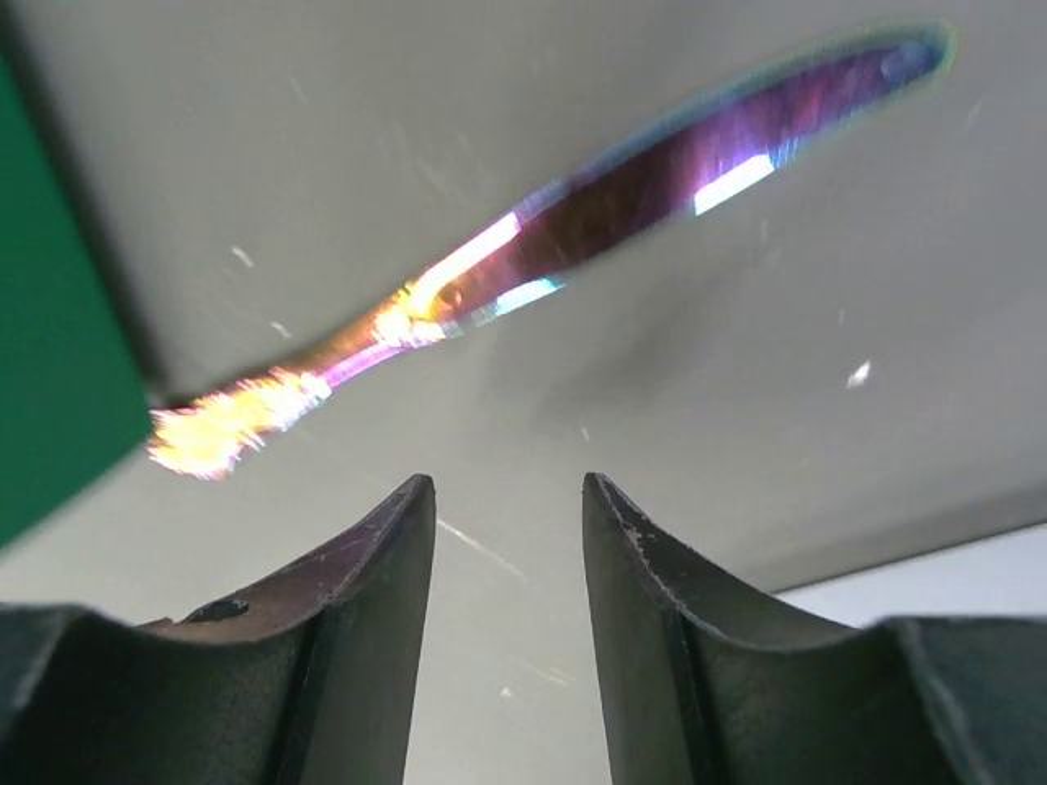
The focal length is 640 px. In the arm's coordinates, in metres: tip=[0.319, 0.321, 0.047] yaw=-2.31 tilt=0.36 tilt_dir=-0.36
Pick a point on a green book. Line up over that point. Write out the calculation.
Green book: pixel (74, 412)
Where the gripper would land: (524, 413)
Error right in the picture ≈ -0.106 m
Error up in the picture ≈ 0.011 m
Picture right, in the arm's axes = (cos(yaw), sin(yaw)) = (cos(-2.31), sin(-2.31)) = (-0.674, -0.739)
Picture up, in the arm's axes = (-sin(yaw), cos(yaw)) = (0.739, -0.674)
Move = error right × picture right + error up × picture up = -0.106 × (-0.674, -0.739) + 0.011 × (0.739, -0.674) = (0.080, 0.071) m
New position = tip + move = (0.319, 0.321) + (0.080, 0.071) = (0.399, 0.392) m
Length of the move = √(0.080² + 0.071²) = 0.107 m
Lined up to begin with (within 0.02 m)? 0.107 ≥ 0.02, so no
